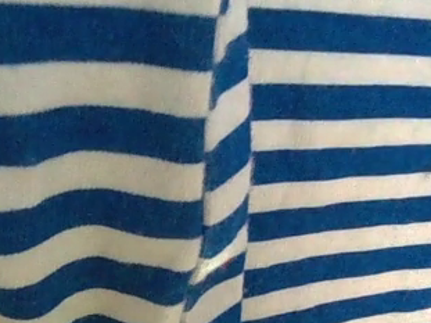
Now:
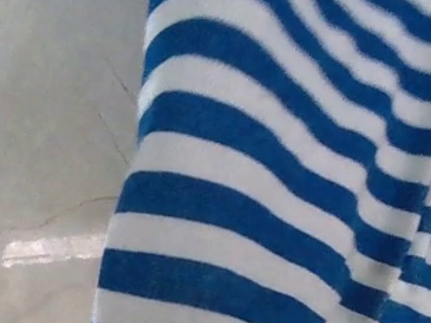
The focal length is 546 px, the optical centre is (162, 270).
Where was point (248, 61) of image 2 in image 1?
out of view
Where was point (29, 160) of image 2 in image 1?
out of view
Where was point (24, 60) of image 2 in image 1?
out of view
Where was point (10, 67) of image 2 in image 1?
out of view
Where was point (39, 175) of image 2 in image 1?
out of view
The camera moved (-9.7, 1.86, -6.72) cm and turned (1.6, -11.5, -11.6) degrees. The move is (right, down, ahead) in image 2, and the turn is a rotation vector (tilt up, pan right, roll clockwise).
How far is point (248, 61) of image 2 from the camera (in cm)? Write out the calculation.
Same point in image 1: out of view, so can't triangulate
Estimated depth ≈ 8.0 cm
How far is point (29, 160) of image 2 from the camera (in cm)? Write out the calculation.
Same point in image 1: out of view, so can't triangulate
Estimated depth ≈ 12.3 cm
